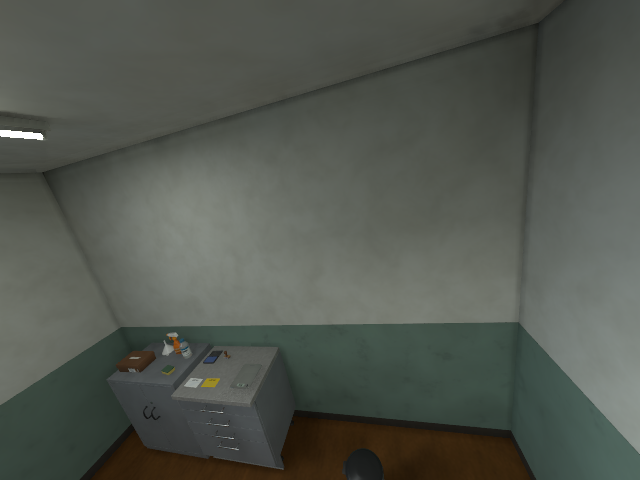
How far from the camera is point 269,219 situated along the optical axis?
1.66m

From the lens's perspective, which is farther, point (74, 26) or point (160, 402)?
point (160, 402)

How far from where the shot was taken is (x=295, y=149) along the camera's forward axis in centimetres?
146.3

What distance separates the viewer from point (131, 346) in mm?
2526

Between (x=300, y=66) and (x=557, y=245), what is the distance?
148.0 cm

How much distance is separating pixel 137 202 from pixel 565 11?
2.76m

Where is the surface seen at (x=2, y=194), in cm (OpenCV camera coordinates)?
(-251.6, -36.0, 178.1)

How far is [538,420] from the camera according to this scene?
1.40 m

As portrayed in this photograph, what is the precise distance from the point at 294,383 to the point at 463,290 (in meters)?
1.71

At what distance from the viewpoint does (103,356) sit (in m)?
2.28

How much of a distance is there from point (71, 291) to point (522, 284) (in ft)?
12.03

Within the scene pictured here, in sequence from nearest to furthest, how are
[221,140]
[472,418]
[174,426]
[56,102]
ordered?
1. [56,102]
2. [221,140]
3. [472,418]
4. [174,426]

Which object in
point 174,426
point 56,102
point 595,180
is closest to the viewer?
point 595,180

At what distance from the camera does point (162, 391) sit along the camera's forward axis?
186.8cm

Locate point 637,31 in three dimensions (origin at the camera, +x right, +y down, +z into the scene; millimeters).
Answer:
(959, -630, 679)

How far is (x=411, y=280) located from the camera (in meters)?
1.57

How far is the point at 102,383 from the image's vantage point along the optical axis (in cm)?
224.9

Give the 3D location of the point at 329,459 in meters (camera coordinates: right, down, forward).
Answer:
(0.080, 1.843, 1.887)

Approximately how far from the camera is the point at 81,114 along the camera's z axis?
106.6 cm

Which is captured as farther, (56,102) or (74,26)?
(56,102)

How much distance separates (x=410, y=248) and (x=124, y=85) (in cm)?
165.1

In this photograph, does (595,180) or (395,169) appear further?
(395,169)

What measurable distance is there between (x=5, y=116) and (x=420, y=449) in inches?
126.42
